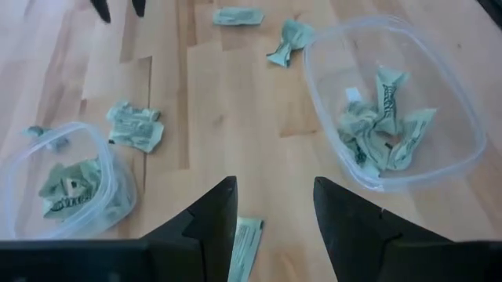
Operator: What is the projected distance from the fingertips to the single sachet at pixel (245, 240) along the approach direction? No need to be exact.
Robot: 0.06 meters forward.
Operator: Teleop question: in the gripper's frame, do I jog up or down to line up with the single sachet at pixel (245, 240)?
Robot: Shift down.
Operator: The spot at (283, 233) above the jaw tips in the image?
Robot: No.
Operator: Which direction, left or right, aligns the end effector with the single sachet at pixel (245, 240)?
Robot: Hmm, left.
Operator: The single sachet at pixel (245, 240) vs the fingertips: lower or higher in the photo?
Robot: The single sachet at pixel (245, 240) is lower in the photo.
